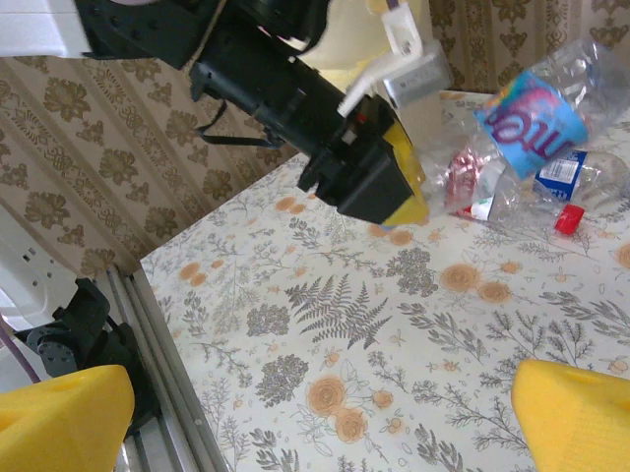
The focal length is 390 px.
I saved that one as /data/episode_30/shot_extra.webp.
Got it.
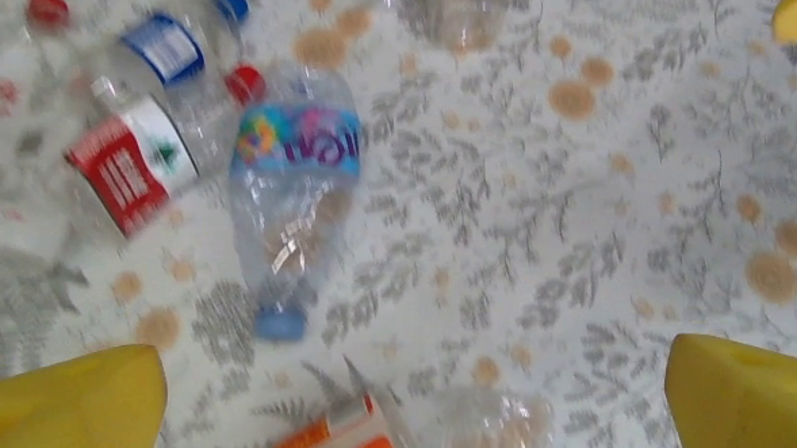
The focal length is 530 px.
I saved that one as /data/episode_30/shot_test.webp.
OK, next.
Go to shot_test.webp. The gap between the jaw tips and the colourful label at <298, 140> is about 11.1 inches.
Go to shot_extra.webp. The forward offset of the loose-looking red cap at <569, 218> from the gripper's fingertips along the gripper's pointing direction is 11.8 inches.
